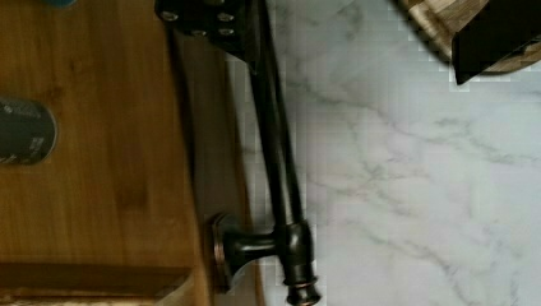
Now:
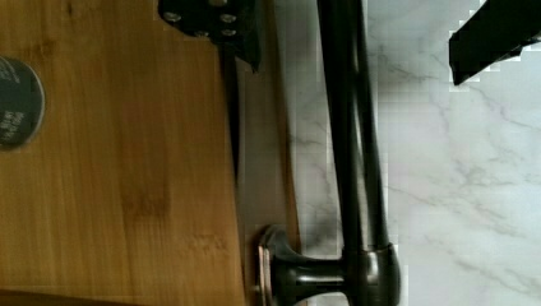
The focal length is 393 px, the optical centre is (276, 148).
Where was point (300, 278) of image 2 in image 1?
[245, 247]
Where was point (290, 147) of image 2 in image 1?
[240, 154]
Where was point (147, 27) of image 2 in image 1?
[129, 77]
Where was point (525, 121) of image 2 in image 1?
[410, 130]
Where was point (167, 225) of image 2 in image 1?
[147, 210]
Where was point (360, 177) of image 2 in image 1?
[282, 175]
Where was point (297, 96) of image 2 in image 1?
[246, 117]
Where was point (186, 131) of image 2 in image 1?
[158, 146]
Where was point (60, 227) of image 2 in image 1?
[70, 217]
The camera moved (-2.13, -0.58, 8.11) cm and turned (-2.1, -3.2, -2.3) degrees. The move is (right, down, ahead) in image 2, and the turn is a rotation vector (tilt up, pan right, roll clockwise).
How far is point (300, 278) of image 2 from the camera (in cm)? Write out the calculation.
Match in image 1: (245, 247)
Lens distortion: small
With the camera's turn undone = (245, 247) rotated by (2.1, 3.2, 2.3) degrees = (264, 231)
Parallax in y = 231 - 278 = -47 px
Pixels from centre = 231 - 148 = 83 px
Depth = (focal length * move down - pixels from centre * move ahead) / parallax = (393 * (-0.58) - 83 * 8.11) / (-47) = (-227.94 - 673.13) / (-47) = -901.07 / (-47) = 19.2 cm
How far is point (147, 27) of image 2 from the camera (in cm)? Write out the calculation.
Match in image 1: (129, 77)
Lens distortion: small
With the camera's turn undone = (129, 77) rotated by (2.1, 3.2, 2.3) degrees = (156, 58)
Parallax in y = 58 - 27 = 31 px
Pixels from centre = 58 - 148 = -90 px
Depth = (focal length * move down - pixels from centre * move ahead) / parallax = (393 * (-0.58) - (-90) * 8.11) / 31 = (-227.94 - (-729.9)) / 31 = 501.96 / 31 = 16.2 cm
